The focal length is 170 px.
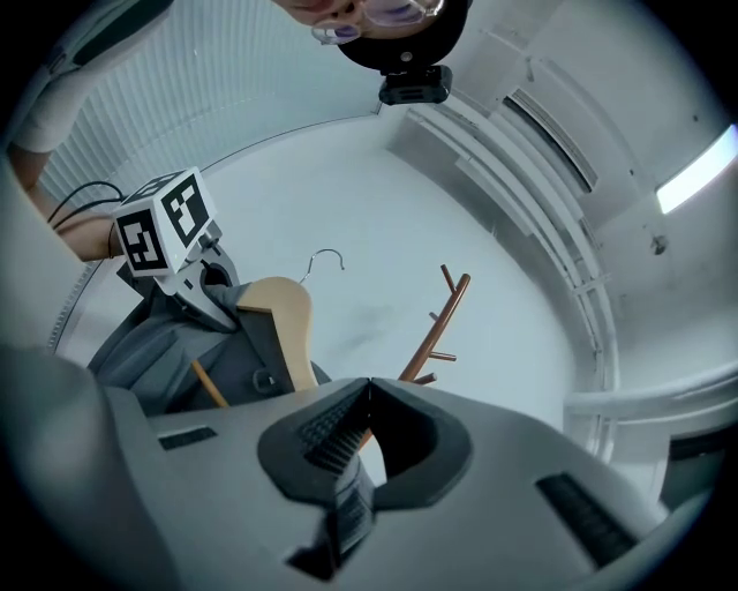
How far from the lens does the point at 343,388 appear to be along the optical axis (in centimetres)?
8.8

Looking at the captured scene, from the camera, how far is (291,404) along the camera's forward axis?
64 millimetres

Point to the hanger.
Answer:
(290,318)

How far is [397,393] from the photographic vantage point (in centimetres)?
8.0

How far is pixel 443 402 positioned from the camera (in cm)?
6.6

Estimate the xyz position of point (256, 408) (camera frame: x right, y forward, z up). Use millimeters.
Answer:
(-48, 58, -48)

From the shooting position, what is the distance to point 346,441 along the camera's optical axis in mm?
81

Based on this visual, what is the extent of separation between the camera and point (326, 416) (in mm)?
65

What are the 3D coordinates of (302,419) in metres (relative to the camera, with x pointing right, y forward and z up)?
(-0.025, 0.055, -0.047)

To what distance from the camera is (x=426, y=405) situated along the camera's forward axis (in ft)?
0.213

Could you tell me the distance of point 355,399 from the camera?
0.282 ft
